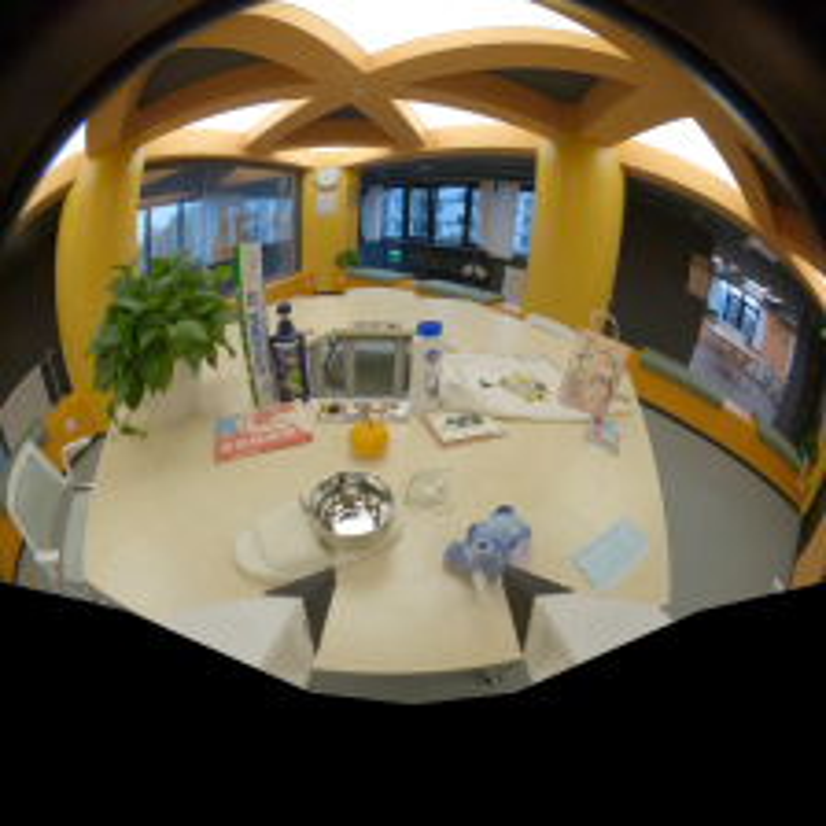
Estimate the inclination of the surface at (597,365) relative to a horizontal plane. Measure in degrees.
Approximately 72°.

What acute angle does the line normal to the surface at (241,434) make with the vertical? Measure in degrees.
Approximately 1°.

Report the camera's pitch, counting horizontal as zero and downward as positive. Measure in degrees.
Approximately 33°.

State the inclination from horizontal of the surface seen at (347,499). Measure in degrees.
Approximately 60°.

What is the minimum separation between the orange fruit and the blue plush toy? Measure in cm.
Approximately 22.7 cm.

